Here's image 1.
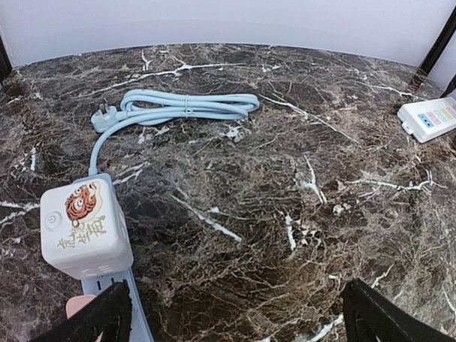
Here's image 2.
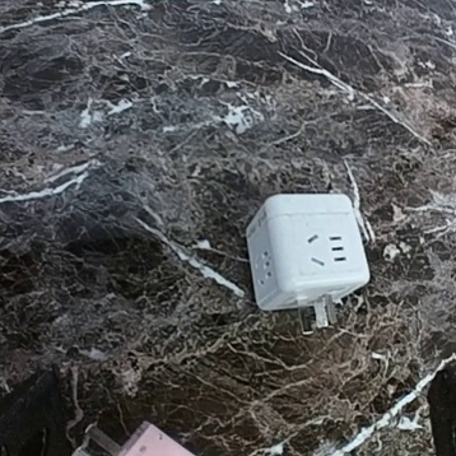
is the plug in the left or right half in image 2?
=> right
